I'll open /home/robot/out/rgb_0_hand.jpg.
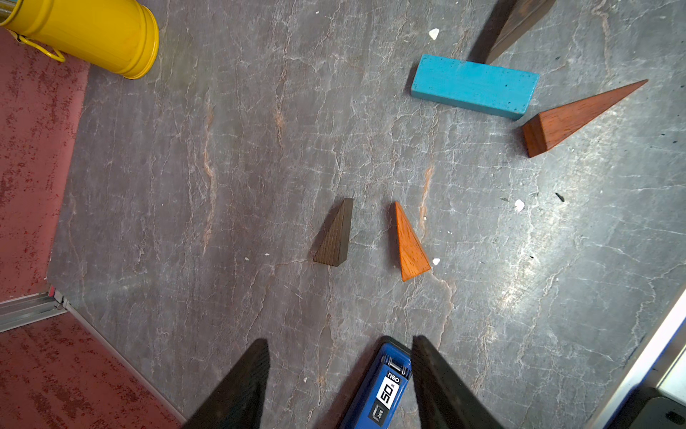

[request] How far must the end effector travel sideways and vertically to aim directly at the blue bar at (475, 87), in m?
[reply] right: 0.109 and up: 0.085
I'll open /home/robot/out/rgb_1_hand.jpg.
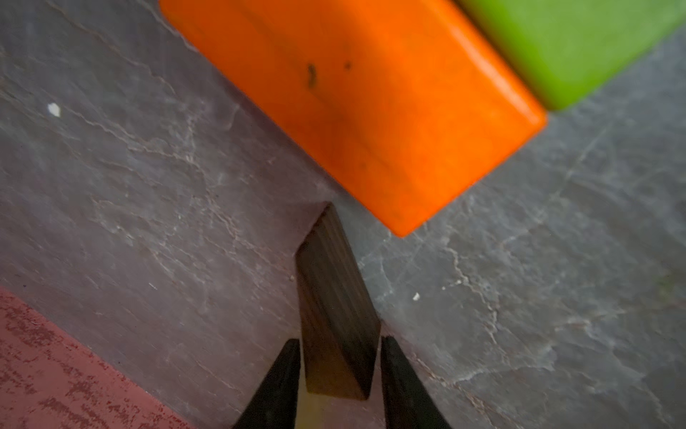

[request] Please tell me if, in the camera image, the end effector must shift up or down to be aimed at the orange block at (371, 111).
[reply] up
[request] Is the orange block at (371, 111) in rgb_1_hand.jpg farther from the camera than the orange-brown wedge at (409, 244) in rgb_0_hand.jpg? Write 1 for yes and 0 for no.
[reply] 0
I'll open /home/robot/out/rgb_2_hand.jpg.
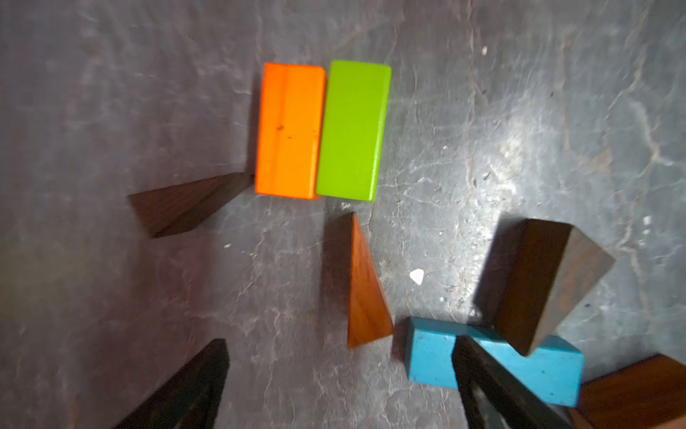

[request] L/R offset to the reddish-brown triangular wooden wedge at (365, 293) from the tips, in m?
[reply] right: 0.012
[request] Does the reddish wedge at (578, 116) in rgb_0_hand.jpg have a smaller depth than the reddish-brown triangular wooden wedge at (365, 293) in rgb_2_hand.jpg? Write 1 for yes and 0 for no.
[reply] 0
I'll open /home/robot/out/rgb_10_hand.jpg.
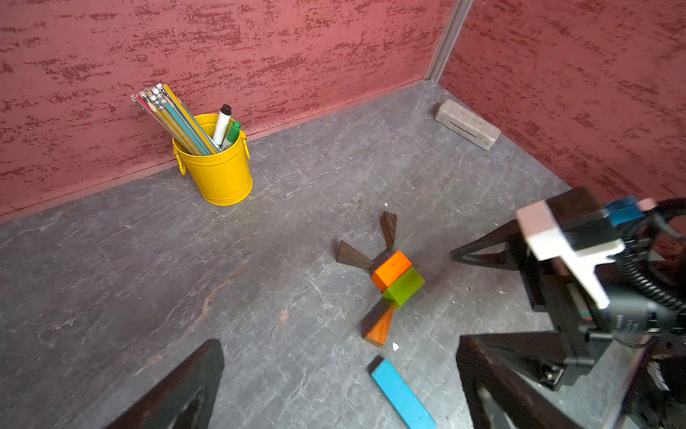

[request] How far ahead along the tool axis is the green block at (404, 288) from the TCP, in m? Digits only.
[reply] 0.220
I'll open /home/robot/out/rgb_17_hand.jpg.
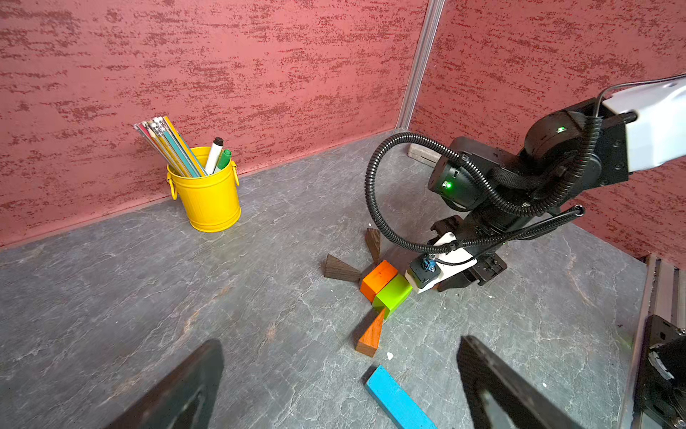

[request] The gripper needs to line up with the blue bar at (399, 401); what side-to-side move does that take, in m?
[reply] right: 0.070
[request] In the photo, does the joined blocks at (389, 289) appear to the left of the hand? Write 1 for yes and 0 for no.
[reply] 0
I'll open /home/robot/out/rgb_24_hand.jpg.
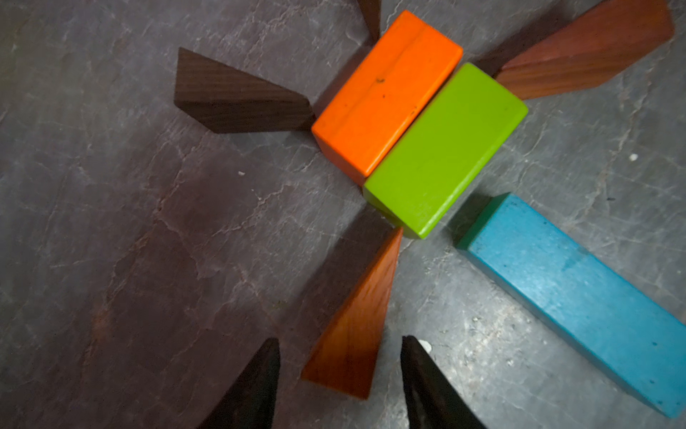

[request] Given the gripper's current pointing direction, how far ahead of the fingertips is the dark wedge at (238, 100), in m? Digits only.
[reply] 0.049
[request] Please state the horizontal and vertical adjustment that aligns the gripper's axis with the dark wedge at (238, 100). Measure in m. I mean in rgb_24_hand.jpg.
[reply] left: 0.043 and up: 0.082
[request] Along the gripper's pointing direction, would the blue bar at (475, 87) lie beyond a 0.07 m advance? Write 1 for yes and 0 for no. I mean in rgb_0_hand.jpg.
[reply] 1
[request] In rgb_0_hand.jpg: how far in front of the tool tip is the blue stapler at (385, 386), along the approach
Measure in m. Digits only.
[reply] 0.057
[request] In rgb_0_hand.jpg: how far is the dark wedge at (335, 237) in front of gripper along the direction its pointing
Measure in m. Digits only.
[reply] 0.125
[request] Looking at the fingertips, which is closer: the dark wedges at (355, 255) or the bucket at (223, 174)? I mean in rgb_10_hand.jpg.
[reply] dark wedges
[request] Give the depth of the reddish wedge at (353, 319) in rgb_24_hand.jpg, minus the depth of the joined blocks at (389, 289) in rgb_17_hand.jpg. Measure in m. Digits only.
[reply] -0.287
